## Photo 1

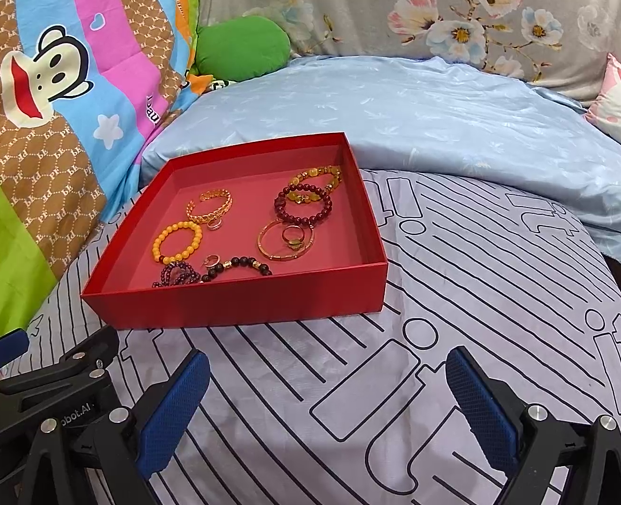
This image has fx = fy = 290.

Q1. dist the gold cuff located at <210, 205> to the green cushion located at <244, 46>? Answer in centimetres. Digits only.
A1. 78.0

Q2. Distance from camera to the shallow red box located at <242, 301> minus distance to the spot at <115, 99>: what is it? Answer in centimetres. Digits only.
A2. -18.4

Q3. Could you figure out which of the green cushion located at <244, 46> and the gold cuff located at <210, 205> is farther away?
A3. green cushion

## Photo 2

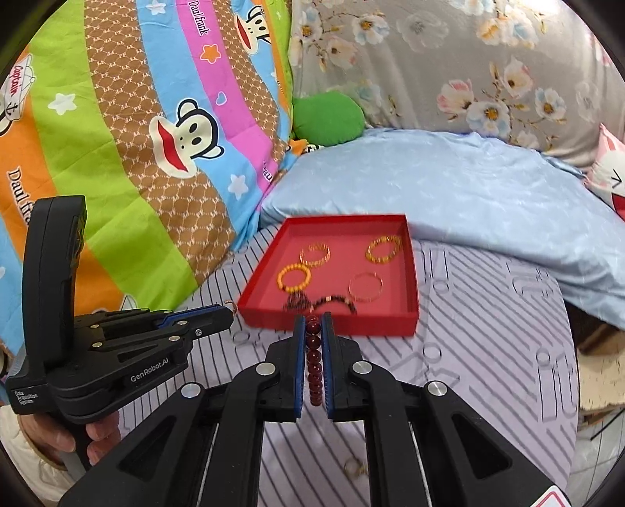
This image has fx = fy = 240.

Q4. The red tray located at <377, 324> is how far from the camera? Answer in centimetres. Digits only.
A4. 27.7

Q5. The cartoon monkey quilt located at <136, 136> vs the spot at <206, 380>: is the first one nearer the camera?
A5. No

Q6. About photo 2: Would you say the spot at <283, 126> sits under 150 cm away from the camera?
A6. Yes

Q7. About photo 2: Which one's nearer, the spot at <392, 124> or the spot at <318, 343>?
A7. spot at <318, 343>

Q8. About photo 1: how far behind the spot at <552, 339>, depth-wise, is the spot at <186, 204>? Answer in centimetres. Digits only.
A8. 18.7

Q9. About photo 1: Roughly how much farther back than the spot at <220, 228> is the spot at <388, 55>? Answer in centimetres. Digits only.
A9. 57.3

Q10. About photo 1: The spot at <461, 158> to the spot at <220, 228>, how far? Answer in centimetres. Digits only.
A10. 30.2

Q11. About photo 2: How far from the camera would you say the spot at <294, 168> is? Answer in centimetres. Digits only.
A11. 76.6

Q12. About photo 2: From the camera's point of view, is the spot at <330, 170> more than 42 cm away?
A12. Yes

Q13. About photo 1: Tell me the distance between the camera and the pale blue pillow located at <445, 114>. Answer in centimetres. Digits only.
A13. 43.3

